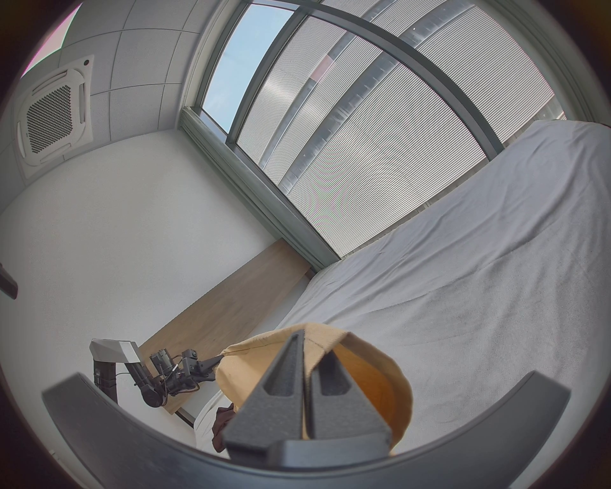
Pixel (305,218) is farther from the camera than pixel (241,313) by 0.5 meters.
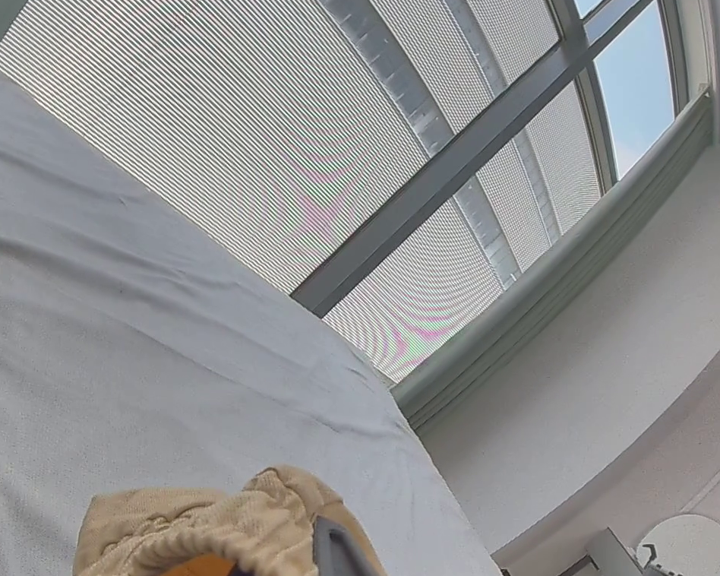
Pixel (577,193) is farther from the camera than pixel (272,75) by 0.9 meters.
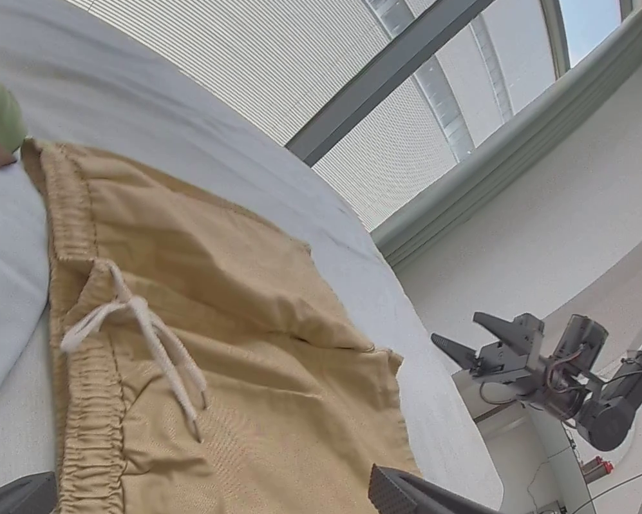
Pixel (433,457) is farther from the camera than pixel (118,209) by 0.3 meters.
